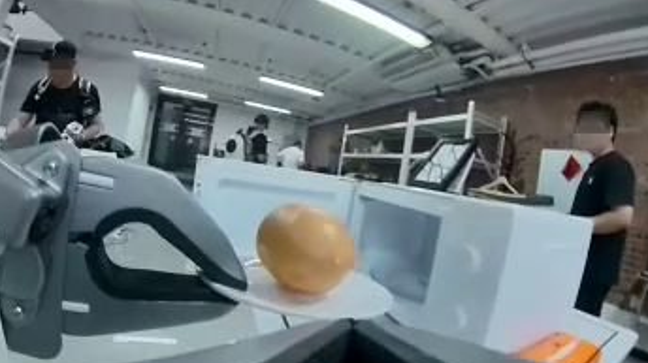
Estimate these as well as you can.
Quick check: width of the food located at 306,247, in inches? That'd be about 2.1 in.
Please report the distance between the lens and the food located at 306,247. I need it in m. The food located at 306,247 sits about 0.165 m away.
